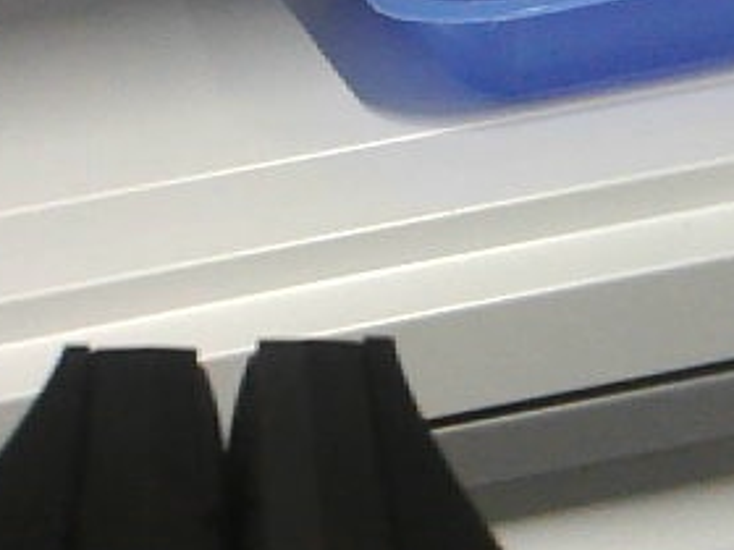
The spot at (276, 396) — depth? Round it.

0.10 meters

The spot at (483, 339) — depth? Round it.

0.26 meters

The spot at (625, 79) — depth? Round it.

0.35 meters

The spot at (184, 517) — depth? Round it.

0.09 meters

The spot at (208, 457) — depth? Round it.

0.10 meters

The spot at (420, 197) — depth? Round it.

0.29 meters

